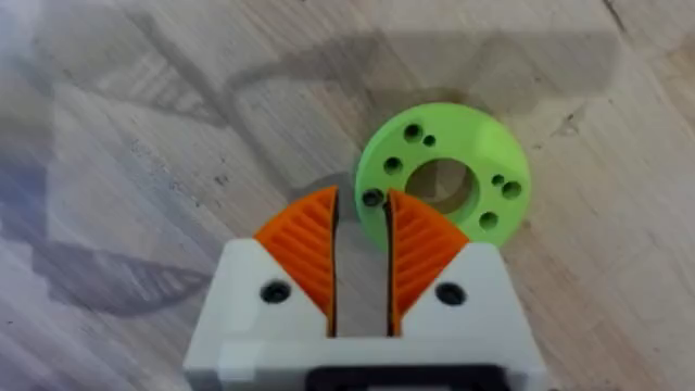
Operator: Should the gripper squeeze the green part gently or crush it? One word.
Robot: Gently
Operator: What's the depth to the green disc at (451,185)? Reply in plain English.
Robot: Close to 0.212 meters.
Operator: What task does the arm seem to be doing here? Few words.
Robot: Probably reaching to grasp the green ring
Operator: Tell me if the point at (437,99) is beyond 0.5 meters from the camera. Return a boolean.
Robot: false
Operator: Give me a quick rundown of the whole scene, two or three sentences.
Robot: A gripper with white mounts and ribbed orange fingers points at a pale wood-look surface. A lime-green ring with a large center hole and several smaller holes lies by the tip of the right finger. Shadows of the gripper and other gear fall across the surface.
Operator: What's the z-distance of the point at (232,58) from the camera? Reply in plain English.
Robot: 0.207 meters.
